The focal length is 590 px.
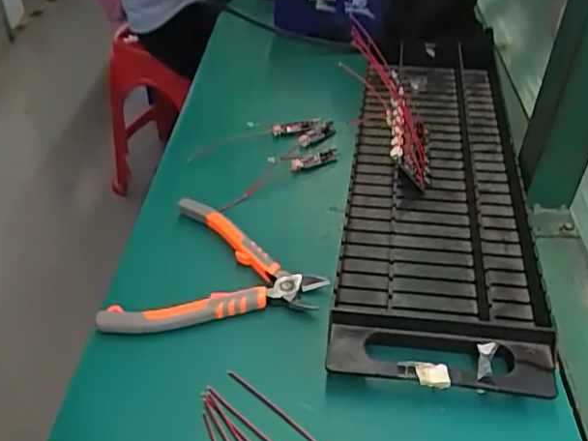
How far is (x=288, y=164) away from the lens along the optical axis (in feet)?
1.669

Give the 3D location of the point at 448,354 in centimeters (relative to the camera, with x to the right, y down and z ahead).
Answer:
(9.7, 8.4, 36.7)

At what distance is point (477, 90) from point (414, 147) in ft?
0.463

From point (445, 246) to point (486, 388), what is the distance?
130 mm

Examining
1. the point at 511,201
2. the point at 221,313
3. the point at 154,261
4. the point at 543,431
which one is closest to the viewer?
the point at 543,431

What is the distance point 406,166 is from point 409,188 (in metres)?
0.022

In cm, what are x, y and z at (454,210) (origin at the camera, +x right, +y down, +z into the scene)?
(12.7, -0.8, 46.7)

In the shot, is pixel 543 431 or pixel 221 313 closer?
pixel 543 431

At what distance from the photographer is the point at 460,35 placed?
613 millimetres

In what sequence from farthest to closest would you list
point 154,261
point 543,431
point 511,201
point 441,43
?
point 441,43
point 154,261
point 511,201
point 543,431

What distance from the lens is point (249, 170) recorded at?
50.5 centimetres

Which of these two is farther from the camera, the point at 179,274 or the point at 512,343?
the point at 179,274

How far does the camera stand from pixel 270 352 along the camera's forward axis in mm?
403

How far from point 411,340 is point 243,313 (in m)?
0.115

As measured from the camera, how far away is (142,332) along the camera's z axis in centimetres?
39.8

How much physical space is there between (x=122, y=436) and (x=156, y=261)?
0.540 ft

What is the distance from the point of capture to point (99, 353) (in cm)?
40.1

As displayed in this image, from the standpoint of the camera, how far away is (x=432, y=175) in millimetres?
496

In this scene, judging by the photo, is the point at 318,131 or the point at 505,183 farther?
the point at 318,131

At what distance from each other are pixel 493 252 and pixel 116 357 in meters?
0.278

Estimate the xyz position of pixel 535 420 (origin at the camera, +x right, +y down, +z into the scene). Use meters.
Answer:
(0.137, 0.113, 0.332)

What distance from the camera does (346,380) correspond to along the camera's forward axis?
353mm

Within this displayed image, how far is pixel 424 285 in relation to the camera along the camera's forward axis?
0.414m
